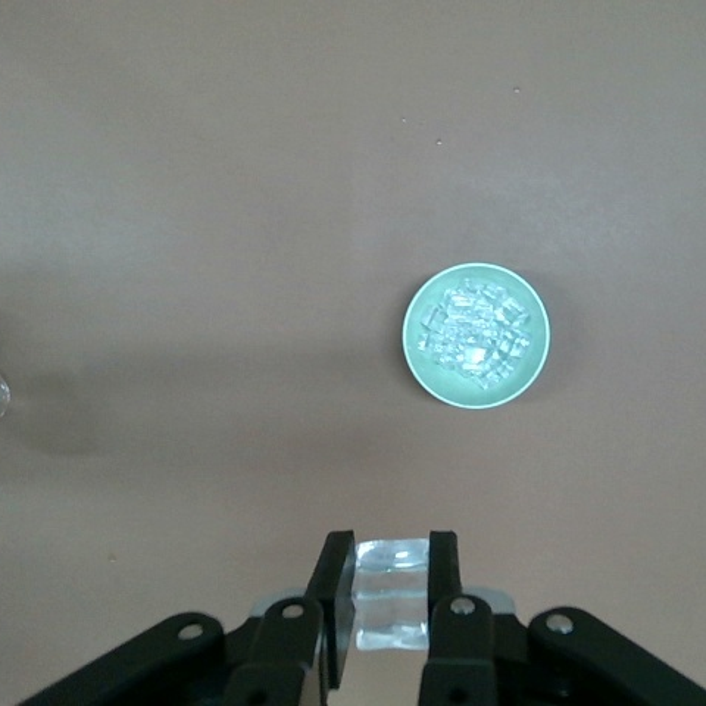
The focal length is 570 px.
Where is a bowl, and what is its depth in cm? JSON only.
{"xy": [449, 386], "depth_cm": 55.8}
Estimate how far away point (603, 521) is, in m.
0.603
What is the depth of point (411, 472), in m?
0.600
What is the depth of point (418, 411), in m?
0.590
